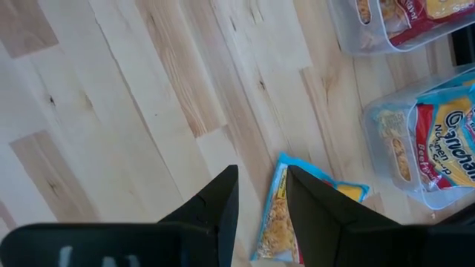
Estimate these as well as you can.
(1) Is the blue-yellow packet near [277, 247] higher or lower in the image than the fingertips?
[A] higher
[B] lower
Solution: B
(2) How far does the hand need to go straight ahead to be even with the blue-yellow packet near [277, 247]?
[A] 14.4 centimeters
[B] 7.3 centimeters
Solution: A
